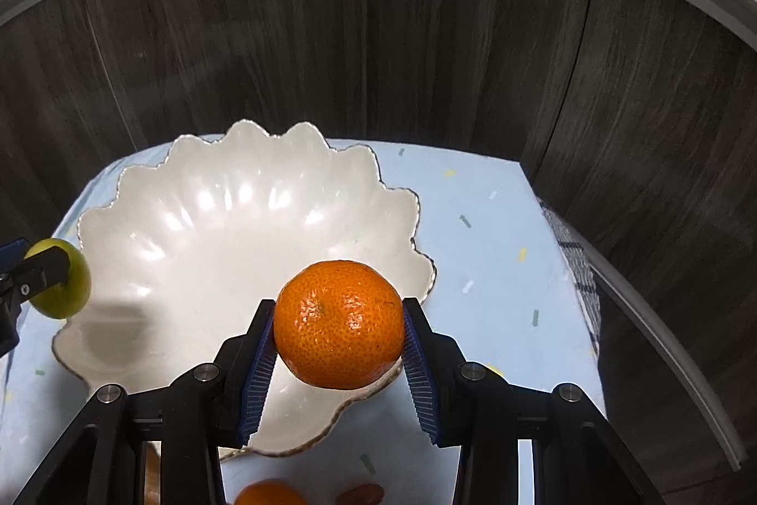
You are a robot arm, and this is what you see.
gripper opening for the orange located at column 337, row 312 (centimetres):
4.1
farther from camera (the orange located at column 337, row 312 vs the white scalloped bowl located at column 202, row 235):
white scalloped bowl
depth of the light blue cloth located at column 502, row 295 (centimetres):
25.0
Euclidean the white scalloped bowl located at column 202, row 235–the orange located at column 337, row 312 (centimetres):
24.1
